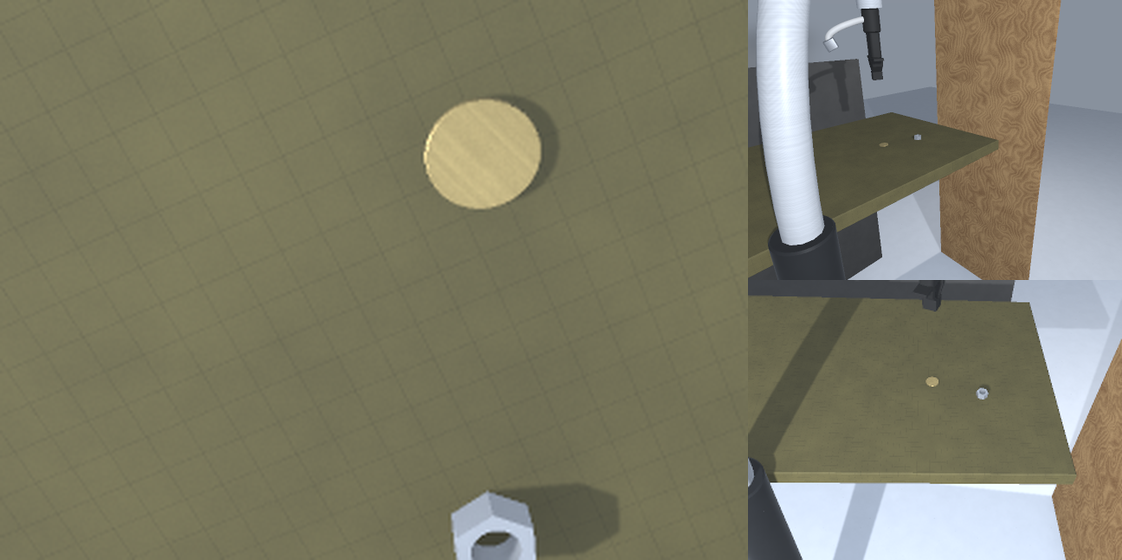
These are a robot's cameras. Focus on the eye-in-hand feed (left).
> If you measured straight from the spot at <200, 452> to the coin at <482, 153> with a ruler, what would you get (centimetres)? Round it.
The distance of the spot at <200, 452> from the coin at <482, 153> is about 10 centimetres.
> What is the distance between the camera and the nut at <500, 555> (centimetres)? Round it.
In this image, the depth of the nut at <500, 555> is roughly 32 centimetres.
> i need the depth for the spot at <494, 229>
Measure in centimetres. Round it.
In camera coordinates, the spot at <494, 229> has a depth of 28 centimetres.
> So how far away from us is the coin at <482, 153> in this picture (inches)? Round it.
Looking through the camera, the coin at <482, 153> is about 11 inches away.
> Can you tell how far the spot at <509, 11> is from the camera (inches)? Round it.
The spot at <509, 11> sits 10 inches from the camera.
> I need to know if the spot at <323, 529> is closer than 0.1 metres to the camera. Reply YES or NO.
NO
